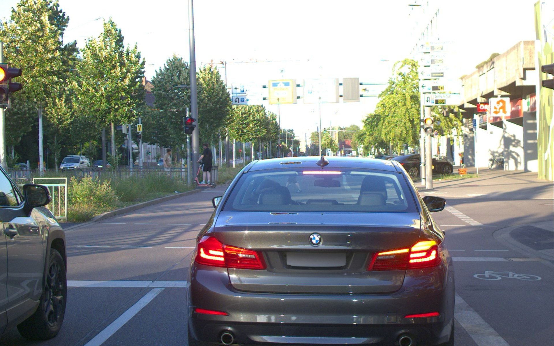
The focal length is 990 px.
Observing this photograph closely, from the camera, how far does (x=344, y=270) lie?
6149mm

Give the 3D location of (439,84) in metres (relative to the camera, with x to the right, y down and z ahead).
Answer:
(7.02, -3.64, 42.35)

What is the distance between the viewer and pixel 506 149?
70.5 m

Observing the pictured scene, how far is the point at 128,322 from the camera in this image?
348 inches

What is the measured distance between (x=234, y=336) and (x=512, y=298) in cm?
524

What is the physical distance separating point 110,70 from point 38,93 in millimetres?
8240

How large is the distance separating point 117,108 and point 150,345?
2921cm

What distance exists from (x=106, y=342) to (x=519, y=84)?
168ft

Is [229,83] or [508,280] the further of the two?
[229,83]

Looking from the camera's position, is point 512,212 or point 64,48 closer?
point 512,212

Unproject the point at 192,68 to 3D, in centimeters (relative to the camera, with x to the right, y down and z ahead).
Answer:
(-447, -542, 5342)

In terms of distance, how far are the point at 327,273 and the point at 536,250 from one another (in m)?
10.1

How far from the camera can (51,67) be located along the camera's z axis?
27.5 metres

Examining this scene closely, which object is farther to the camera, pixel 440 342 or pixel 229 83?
pixel 229 83

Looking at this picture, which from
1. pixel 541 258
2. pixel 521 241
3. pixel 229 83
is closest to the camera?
pixel 541 258

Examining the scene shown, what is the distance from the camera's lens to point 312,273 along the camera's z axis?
6.11m

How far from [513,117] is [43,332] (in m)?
58.3

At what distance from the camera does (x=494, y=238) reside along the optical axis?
58.3 ft

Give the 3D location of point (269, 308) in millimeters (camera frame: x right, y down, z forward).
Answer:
(-33, 845, 6046)

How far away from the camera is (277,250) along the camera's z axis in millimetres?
6091

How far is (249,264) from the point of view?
617 cm

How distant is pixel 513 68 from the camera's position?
53.6 metres

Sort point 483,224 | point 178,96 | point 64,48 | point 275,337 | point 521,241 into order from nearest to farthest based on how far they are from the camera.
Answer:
1. point 275,337
2. point 521,241
3. point 483,224
4. point 64,48
5. point 178,96
